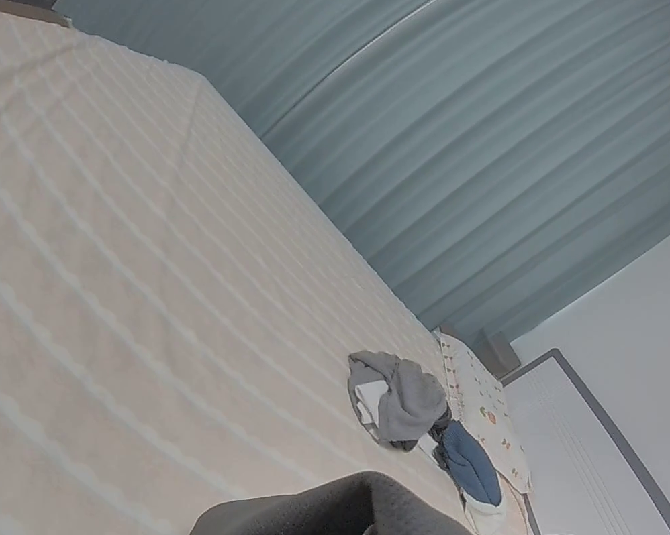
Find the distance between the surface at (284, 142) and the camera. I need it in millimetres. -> 1687
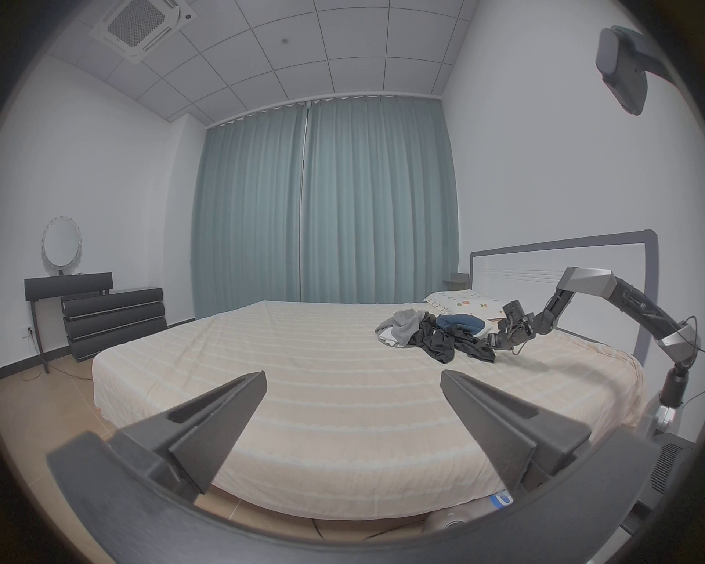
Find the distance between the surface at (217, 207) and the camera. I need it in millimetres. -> 2018
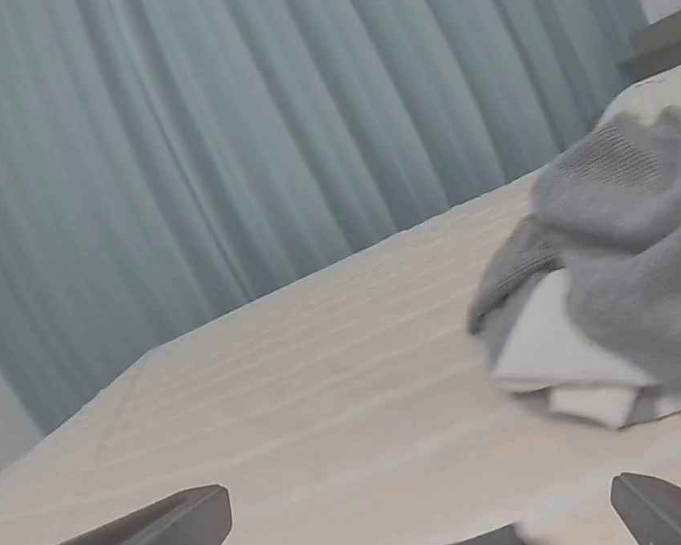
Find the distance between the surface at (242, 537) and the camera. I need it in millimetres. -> 236
